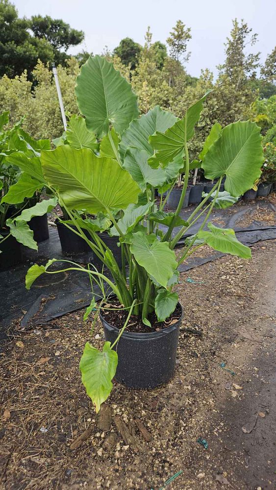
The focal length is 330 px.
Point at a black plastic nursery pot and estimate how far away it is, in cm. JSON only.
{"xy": [144, 355], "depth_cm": 158.2}
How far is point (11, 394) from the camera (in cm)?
168.9
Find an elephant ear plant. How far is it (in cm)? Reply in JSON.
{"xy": [138, 208], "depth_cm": 141.2}
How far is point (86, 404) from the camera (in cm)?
161.8
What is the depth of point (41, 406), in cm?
161.9
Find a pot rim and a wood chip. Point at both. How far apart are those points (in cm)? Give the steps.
Pot rim: at (147, 333), depth ~ 151.7 cm
Wood chip: at (125, 432), depth ~ 148.6 cm
Difference in the image plane ~ 44.6 cm
Depth difference = 151.7 - 148.6 = 3.1 cm
Distance = sqrt(difference in the image plane**2 + depth difference**2) = sqrt(44.6**2 + 3.1**2) = 44.7 cm
